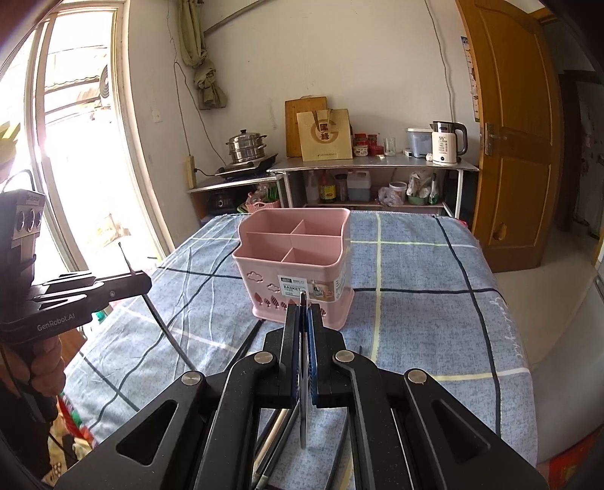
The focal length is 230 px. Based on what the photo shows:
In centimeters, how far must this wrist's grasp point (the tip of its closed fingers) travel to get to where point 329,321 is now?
18.6

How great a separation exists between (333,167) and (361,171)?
387 mm

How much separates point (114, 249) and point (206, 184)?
2.514m

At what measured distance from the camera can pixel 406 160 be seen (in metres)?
1.141

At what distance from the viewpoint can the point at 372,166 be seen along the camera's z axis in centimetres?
108.8

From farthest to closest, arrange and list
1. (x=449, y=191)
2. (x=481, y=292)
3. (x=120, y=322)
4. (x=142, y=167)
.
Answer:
(x=449, y=191), (x=142, y=167), (x=120, y=322), (x=481, y=292)

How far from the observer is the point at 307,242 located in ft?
0.983

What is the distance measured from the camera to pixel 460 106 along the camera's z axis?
1.061 m

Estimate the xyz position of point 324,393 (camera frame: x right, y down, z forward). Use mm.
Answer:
(7, 42, 60)

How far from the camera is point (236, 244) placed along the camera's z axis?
572 millimetres

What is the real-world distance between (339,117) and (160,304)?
1.288 meters

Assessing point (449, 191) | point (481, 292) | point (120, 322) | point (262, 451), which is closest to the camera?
point (262, 451)

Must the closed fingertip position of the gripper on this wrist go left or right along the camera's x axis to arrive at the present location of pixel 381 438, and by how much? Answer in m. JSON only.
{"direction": "right", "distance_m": 0.018}

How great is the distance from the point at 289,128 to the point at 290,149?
15.7 centimetres

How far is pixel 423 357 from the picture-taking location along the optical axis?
233 millimetres

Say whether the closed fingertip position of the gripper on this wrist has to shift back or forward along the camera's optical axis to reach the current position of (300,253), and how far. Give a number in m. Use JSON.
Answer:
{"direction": "forward", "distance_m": 0.181}

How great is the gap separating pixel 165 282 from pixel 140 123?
1220 mm

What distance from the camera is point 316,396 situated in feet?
0.200

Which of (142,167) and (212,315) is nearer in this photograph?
(212,315)

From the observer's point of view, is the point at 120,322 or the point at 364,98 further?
the point at 364,98

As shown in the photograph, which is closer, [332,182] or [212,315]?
[212,315]

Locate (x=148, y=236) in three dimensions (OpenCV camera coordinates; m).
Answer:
(-1.065, -0.120, 1.386)

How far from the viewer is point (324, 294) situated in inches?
10.82

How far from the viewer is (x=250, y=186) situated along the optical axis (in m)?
1.513

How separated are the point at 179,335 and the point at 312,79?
1682mm

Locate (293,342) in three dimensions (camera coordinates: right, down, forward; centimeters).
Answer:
(-0.3, 3.4, 8.3)

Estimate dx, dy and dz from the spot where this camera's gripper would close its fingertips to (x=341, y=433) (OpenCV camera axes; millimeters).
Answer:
(41, 146, 51)
